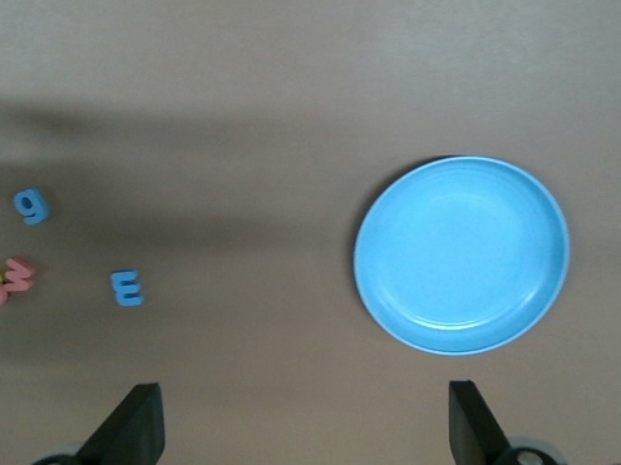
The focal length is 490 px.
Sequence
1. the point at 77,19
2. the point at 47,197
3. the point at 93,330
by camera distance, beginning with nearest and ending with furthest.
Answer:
the point at 77,19
the point at 47,197
the point at 93,330

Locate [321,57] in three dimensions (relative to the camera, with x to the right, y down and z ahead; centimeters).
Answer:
(1.0, -15.4, 41.9)

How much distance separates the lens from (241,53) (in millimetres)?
423

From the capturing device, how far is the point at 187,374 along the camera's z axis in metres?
0.527

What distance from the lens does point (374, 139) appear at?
1.437 feet

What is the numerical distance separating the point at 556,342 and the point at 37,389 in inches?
21.76

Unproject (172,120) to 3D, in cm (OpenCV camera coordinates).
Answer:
(-12.5, -10.2, 44.5)

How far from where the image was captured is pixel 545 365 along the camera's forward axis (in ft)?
1.626

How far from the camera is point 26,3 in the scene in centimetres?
42.3

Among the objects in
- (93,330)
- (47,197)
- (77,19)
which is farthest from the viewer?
(93,330)

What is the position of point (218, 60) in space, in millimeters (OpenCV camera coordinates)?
(-80, -152, 426)

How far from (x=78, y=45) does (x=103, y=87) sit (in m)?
0.040

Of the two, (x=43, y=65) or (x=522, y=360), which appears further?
(x=522, y=360)

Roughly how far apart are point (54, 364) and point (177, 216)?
0.220m

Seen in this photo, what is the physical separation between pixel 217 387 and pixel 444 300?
0.257 m

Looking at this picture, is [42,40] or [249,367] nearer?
[42,40]

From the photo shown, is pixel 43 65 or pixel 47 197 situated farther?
pixel 47 197

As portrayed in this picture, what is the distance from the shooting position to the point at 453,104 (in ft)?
1.388

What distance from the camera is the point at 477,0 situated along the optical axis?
0.395 m

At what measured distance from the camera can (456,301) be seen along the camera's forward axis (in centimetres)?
47.3

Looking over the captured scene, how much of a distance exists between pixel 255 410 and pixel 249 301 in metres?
0.129

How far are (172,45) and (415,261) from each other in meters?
0.297

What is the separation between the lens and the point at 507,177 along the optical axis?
16.79 inches
